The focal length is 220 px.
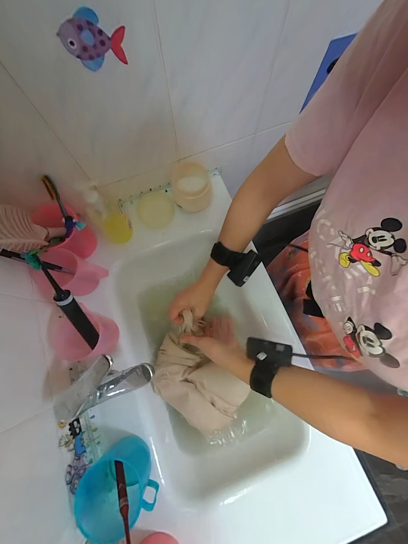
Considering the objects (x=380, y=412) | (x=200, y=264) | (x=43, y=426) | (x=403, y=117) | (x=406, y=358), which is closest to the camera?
(x=403, y=117)

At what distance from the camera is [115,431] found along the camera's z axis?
44.2 centimetres

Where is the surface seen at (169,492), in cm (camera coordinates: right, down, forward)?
(-6.4, 41.2, 40.3)

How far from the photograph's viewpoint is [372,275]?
0.718 feet

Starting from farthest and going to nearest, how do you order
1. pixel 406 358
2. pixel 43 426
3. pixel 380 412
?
pixel 43 426 > pixel 380 412 > pixel 406 358

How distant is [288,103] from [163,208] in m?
0.36

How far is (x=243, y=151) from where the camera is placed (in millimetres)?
558

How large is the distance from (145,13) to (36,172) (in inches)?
11.95

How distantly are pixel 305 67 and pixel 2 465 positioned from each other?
78.4 cm

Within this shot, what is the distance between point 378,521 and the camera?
0.39m

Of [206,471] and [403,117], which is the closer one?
[403,117]

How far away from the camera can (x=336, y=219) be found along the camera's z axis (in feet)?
0.76

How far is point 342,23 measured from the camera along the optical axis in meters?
0.37

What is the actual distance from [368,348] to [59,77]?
519 millimetres

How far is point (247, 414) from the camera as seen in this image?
513 millimetres

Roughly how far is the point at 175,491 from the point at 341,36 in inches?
35.11

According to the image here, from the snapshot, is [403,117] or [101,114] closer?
[403,117]

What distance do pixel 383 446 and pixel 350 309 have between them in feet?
0.52

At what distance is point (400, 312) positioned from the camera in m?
0.20

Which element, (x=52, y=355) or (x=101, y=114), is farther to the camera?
(x=52, y=355)

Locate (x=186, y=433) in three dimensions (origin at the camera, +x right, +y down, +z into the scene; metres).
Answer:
(-0.039, 0.374, 0.499)

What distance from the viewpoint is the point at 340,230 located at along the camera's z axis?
230 mm

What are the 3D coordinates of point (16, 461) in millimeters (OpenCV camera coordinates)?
(-248, 250, 286)
